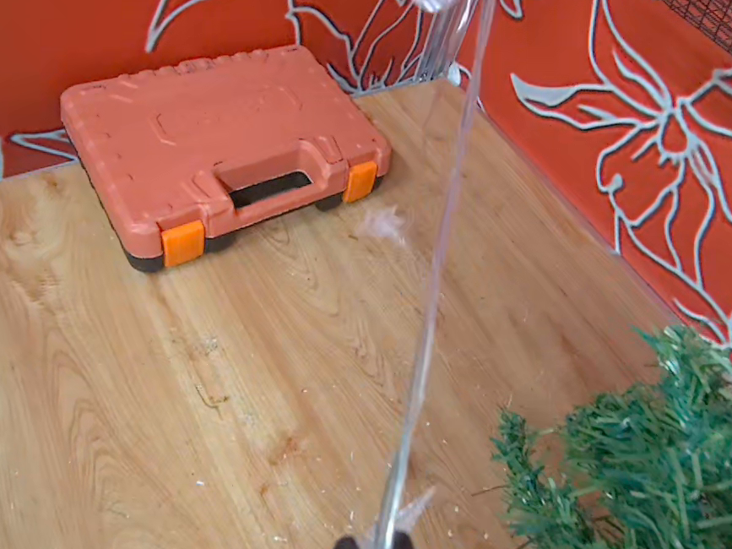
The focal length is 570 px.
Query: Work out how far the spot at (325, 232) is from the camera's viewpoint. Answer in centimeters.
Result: Estimated at 56.7 cm.
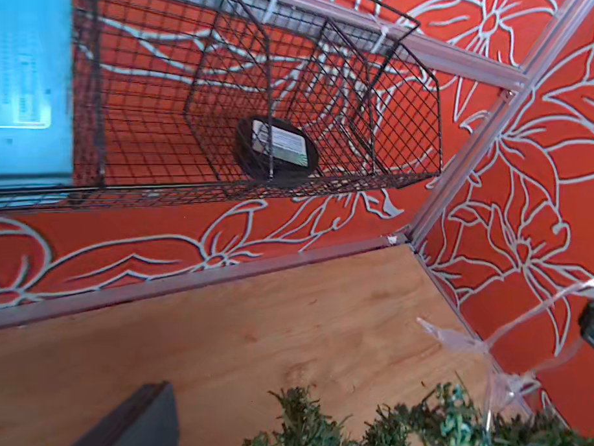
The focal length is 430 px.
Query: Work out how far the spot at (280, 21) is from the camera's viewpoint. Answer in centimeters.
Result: Estimated at 40.8 cm.
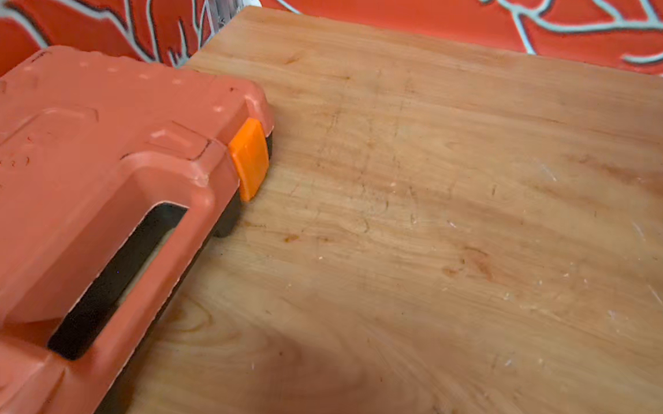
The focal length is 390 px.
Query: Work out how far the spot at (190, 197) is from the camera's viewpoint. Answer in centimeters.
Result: Estimated at 20.2 cm.
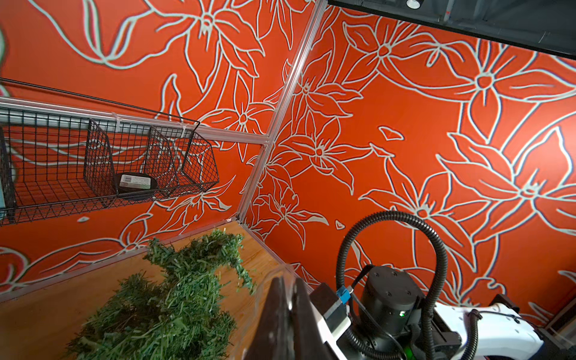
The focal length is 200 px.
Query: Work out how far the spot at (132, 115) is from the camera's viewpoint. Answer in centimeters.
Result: Estimated at 46.7 cm.
